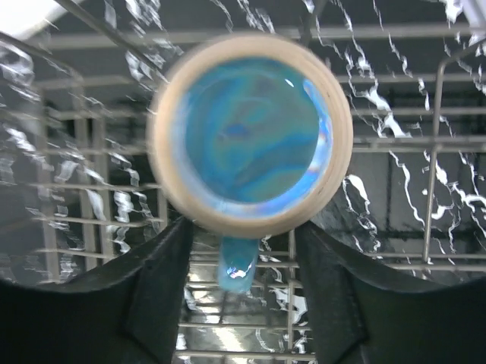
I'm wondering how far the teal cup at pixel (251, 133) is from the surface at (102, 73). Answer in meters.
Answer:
About 0.222 m
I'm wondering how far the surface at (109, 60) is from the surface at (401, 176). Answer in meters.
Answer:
About 0.293 m
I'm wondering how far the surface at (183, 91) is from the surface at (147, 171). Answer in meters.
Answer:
About 0.178 m
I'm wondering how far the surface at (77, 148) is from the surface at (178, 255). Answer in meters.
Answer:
About 0.228 m
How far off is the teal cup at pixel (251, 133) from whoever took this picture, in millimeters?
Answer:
About 130 mm
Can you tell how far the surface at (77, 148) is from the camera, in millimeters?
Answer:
About 291 mm
